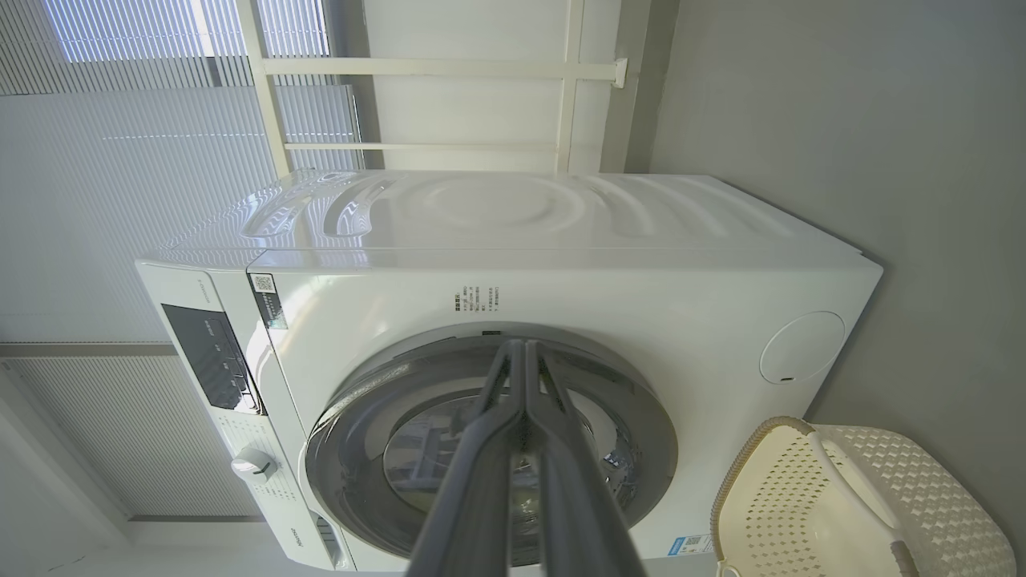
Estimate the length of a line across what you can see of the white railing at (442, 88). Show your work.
Real span ≈ 79.1 cm
Opposite edges: (256, 88), (575, 88)
Apparent span = 575 - 256 = 319 px
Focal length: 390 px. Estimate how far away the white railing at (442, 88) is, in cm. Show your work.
Depth = focal length · real span / apparent span = 390 · 79.1 / 319 = 96.7 cm
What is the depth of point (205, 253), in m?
0.375
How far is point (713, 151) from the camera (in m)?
0.772
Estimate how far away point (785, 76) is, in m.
0.570
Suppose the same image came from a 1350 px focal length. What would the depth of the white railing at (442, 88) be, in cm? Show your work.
Depth = focal length · real span / apparent span = 1350 · 79.1 / 319 = 334.7 cm
